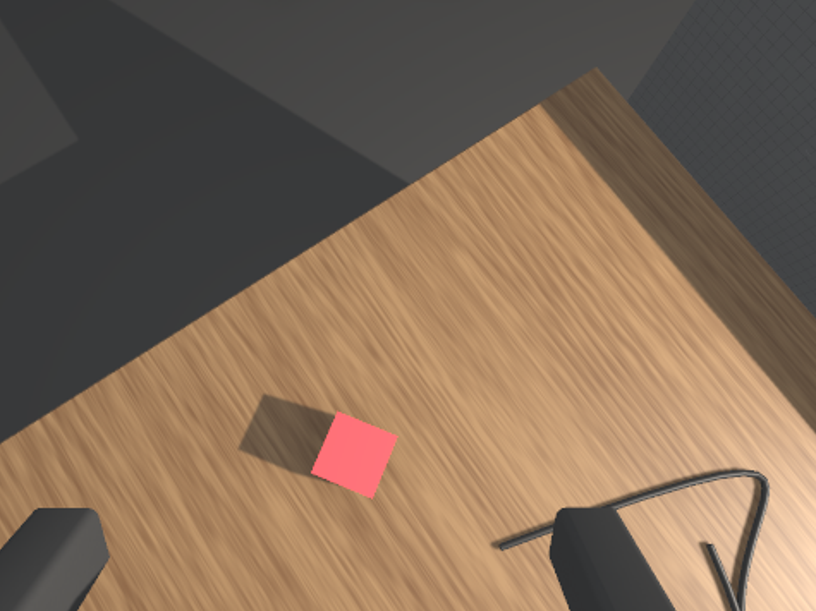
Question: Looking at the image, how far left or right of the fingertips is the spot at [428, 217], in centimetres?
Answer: 5.1 to the right

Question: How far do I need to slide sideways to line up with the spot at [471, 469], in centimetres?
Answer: 7.8 to the right

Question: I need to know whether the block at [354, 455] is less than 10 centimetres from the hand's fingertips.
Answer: No

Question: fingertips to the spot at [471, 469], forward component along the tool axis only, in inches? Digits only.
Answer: 9.3

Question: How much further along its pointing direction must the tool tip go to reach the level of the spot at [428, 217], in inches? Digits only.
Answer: 14.1

